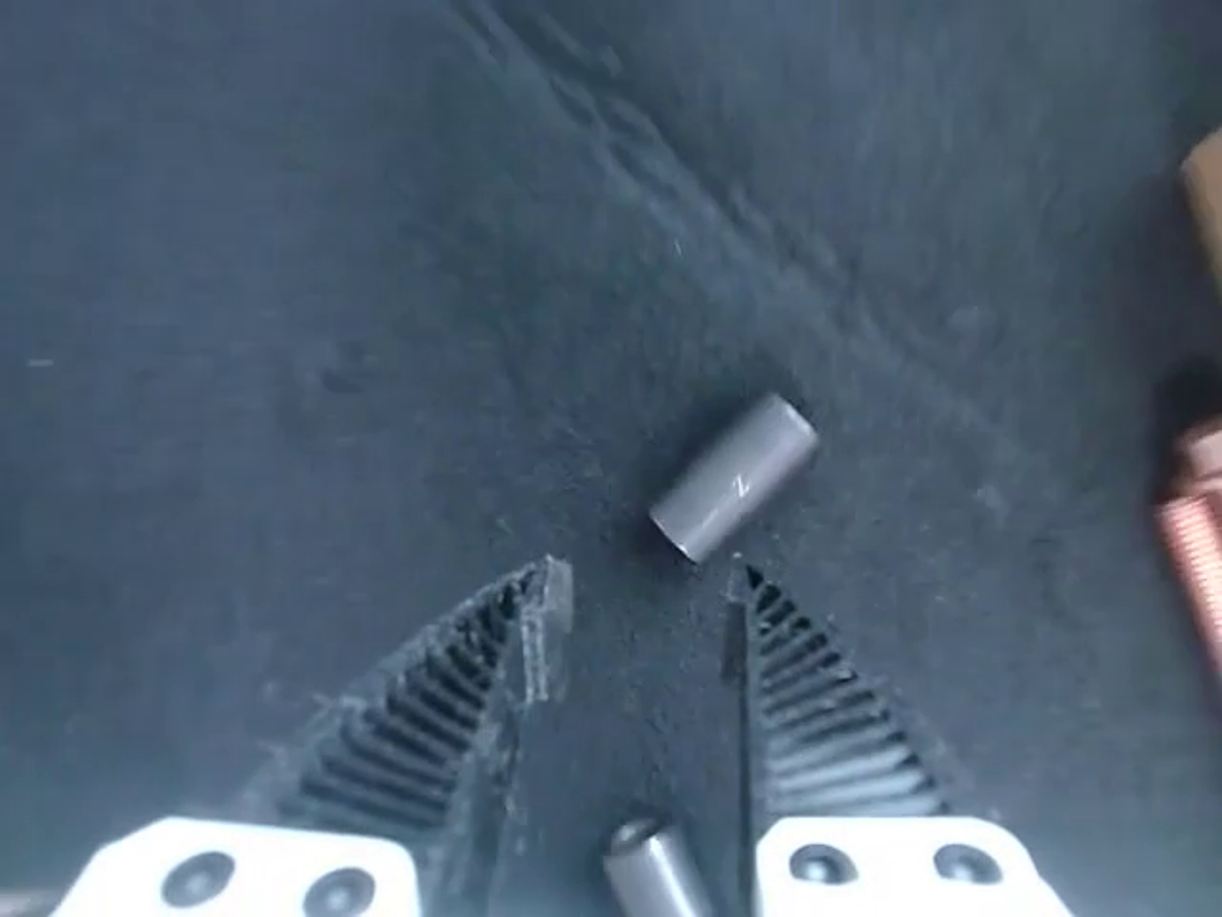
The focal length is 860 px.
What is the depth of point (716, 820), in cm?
18.9
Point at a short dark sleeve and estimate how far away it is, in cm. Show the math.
Pixel: (736, 480)
Opposite edges: (669, 542), (799, 412)
Size in the image = √((799 − 669)² + (542 − 412)²) = 184 px
Physical size ≈ 3.8 cm
Depth = focal length × physical size ÷ size in the image = 860 × 3.8 ÷ 184 = 17.8 cm
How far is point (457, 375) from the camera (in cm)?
20.3
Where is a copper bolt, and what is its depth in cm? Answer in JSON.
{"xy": [1194, 545], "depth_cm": 17.6}
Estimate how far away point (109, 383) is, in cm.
21.5
